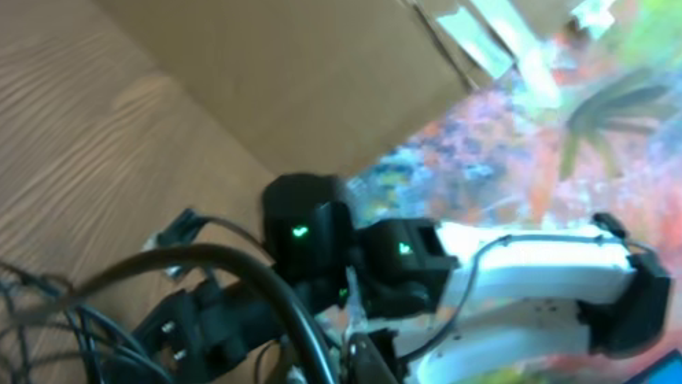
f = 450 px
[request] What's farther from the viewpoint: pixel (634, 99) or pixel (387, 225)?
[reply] pixel (634, 99)
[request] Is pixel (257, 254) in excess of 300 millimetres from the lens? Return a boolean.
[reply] true
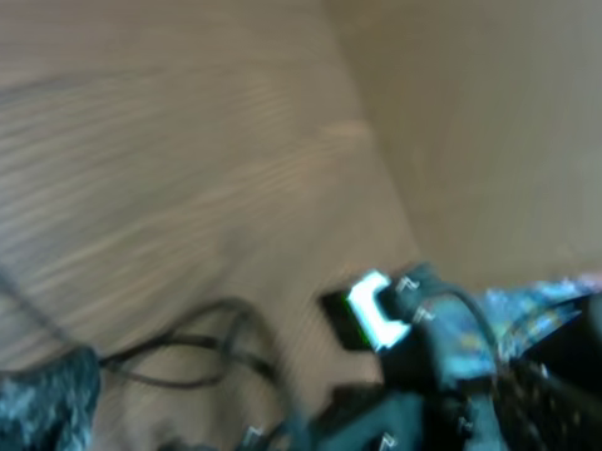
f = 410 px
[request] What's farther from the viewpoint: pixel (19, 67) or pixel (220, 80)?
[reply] pixel (220, 80)
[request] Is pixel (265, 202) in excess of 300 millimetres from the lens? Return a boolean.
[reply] true
